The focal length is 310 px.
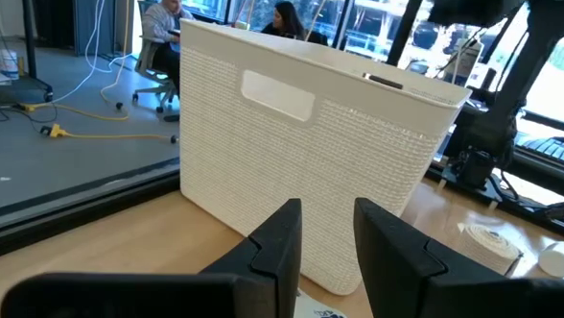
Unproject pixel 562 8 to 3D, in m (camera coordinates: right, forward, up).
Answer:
(0.486, 0.518, 0.261)

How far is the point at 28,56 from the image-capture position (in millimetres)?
2628

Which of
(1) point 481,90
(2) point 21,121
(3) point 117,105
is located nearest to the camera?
(1) point 481,90

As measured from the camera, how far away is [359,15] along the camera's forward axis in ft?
11.001

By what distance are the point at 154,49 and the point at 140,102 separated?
600 mm

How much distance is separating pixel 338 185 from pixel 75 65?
169.95 inches

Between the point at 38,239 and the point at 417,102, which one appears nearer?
the point at 417,102

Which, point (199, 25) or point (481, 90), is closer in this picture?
point (199, 25)

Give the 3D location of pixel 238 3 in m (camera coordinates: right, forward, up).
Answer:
(-0.527, 3.768, 1.885)

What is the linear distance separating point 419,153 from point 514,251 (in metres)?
0.177

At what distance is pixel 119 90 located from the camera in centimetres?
332.4

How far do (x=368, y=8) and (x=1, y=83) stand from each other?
3.402m

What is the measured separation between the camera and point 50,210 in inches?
12.55

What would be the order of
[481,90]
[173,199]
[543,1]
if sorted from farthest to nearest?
[481,90], [543,1], [173,199]

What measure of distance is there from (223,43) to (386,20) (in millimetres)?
3458

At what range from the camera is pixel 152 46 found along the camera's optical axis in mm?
2866

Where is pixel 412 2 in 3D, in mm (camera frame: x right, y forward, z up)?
(443, 1030, 529)

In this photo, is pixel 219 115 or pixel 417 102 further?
pixel 219 115

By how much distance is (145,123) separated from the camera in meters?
2.780

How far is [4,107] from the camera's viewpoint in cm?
244.0

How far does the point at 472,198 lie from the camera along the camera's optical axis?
66.4 centimetres

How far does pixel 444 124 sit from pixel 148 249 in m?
0.289

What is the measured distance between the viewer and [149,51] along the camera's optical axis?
2.899 m
